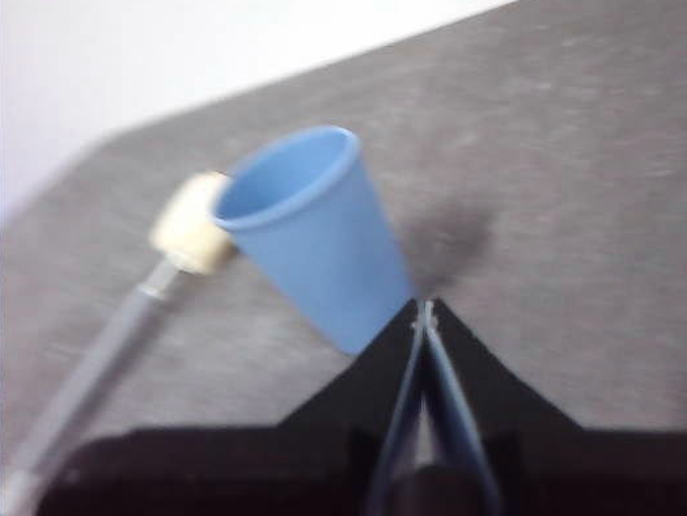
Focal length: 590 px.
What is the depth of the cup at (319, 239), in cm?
29.3
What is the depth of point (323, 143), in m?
0.324
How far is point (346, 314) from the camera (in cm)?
31.5
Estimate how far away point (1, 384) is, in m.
0.457
